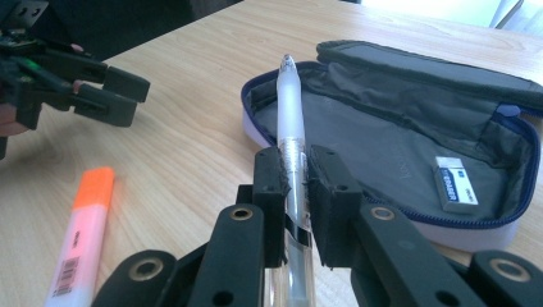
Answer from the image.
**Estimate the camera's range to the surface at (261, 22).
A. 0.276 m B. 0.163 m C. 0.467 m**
C.

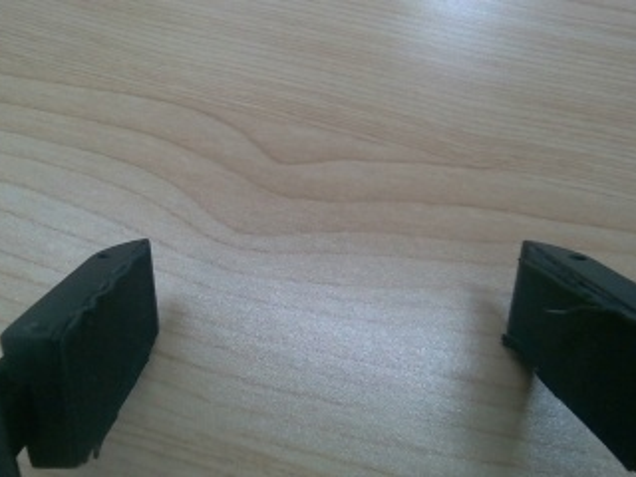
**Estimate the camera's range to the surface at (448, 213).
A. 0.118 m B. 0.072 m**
A.

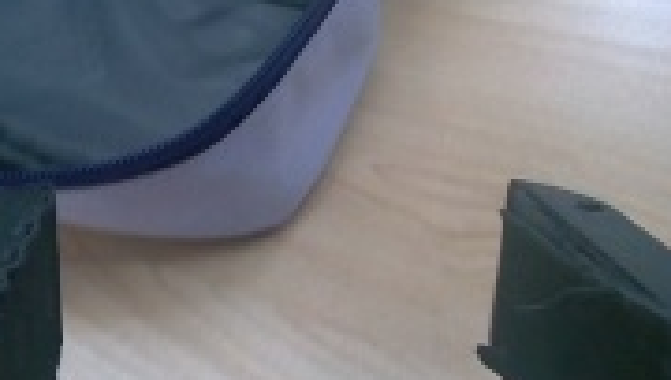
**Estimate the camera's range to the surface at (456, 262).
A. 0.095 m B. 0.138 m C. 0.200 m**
C.

